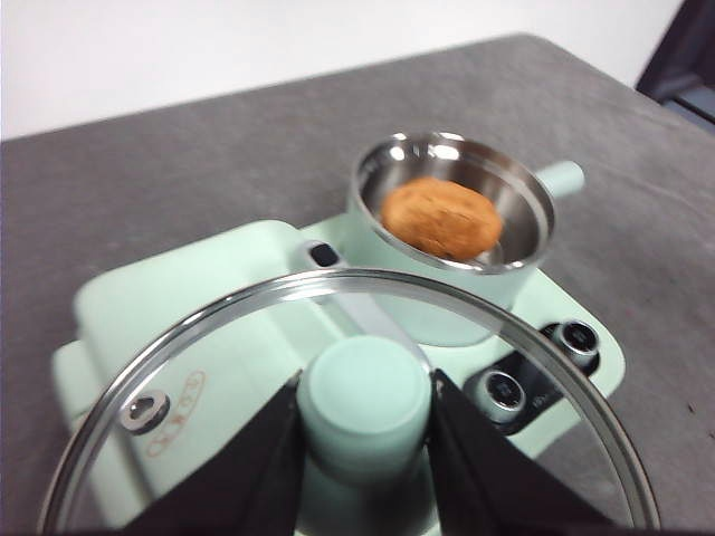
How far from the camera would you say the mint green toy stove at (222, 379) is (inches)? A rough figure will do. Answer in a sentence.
Looking through the camera, the mint green toy stove at (222, 379) is about 12 inches away.
